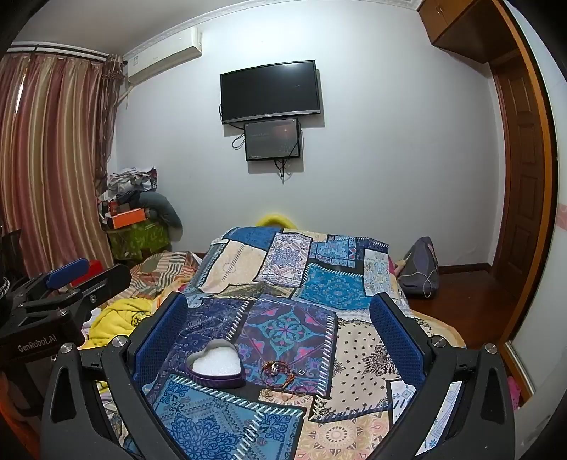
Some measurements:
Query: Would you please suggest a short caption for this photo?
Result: Bedroom with a colourful patchwork bedspread
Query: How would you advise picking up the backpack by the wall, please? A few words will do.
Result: Lift it by its top handle or strap, minding the loose cord.
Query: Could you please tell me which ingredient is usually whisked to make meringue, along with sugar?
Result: Egg whites
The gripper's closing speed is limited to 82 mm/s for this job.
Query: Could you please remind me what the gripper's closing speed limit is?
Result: The gripper's closing speed limit is 82 mm/s.
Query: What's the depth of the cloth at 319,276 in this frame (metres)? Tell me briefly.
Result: Looks like 0.78 metres.
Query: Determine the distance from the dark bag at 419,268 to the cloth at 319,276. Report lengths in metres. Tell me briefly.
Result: Somewhere around 1.00 metres.
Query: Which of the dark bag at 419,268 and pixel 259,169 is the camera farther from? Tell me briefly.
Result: Looks like pixel 259,169.
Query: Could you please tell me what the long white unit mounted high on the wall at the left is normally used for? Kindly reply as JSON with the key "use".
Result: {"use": "cooling the air in a room"}
